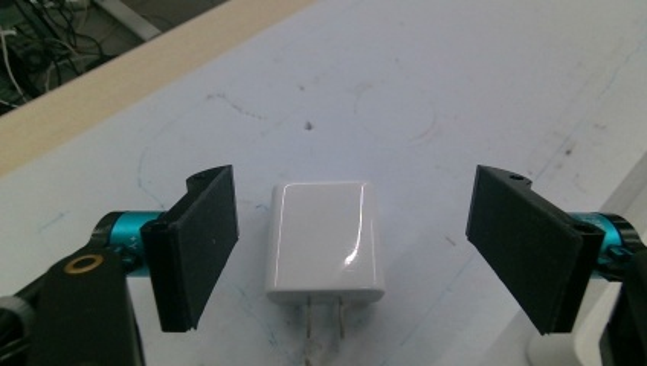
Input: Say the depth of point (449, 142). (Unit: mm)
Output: Roughly 191 millimetres
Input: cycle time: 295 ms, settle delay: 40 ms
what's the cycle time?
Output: 295 ms
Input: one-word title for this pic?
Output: Charger
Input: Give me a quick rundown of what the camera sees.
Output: A white charger plug with two metal prongs sits on a scuffed white surface, between two black gripper fingers. A light wood-coloured strip runs along the edge of the surface at the upper left. Beyond it there's a tangle of cables.
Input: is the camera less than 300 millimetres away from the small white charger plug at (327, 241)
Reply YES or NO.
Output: YES
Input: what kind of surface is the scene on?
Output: A scuffed white tabletop
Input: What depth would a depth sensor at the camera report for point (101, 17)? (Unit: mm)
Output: Roughly 1291 millimetres
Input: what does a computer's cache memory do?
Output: It keeps frequently used data close to the processor so it can be accessed faster.
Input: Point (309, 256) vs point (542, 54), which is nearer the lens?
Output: Point (309, 256)
